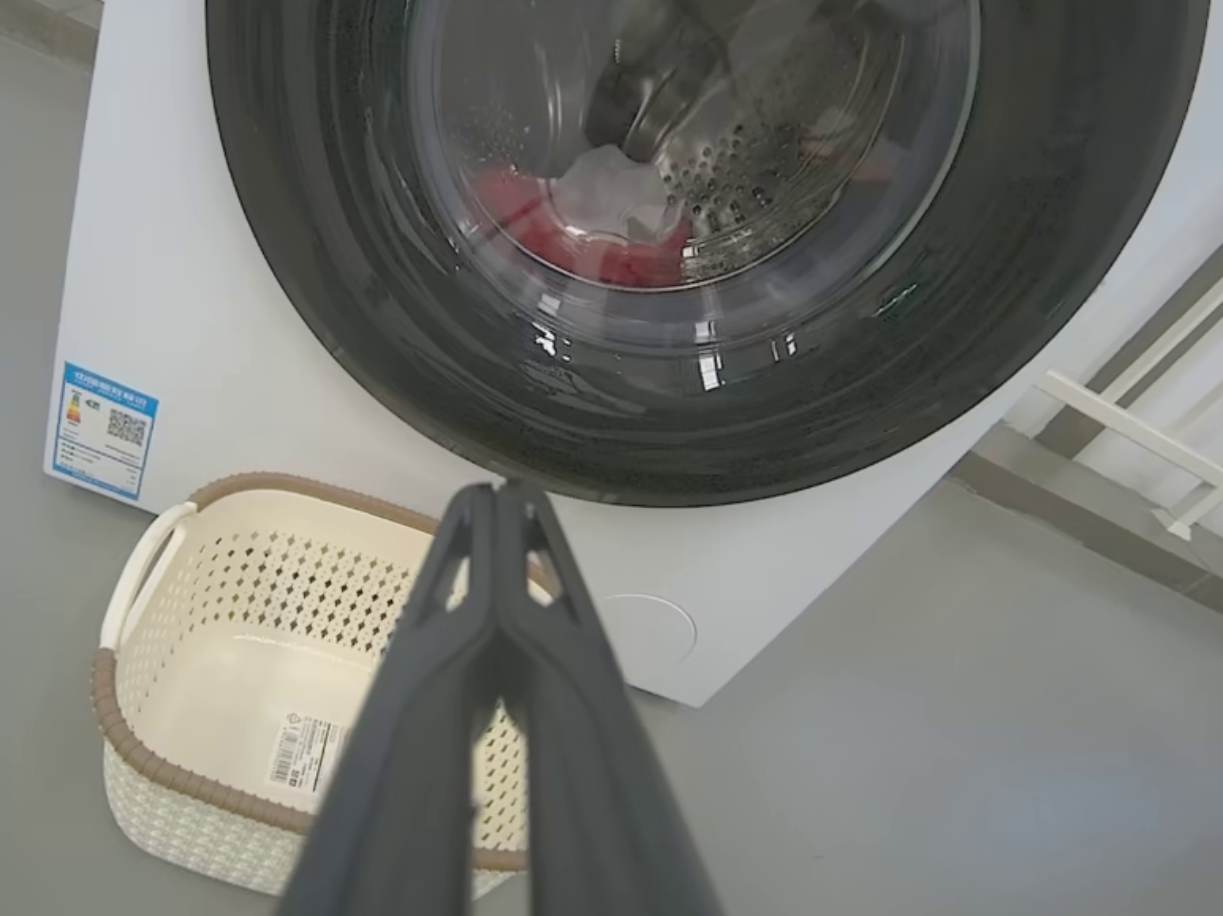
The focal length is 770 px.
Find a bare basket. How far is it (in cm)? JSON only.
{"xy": [272, 565], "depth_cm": 53.4}
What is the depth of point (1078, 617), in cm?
108.9
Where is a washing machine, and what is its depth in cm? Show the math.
Pixel: (750, 103)
Endpoints: (68, 260), (1147, 260)
Size in pixels = 1147 - 68 = 1079 px
True size ~ 60.7 cm
Depth = focal length * true size / size in pixels = 770 * 60.7 / 1079 = 43.3 cm
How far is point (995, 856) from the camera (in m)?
0.69
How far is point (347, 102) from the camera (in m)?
0.38
